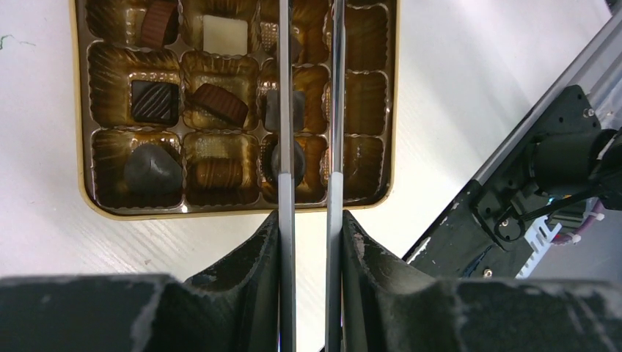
Is the chocolate at (213, 97)'s width under 0.7 cm? nope
How far away does the chocolate at (213, 97) sit from the point where this was shot, in centimeters? 20.1 cm
How far off is the small shiny dimpled tray from whoever took this picture, in centimeters? 20.0 cm
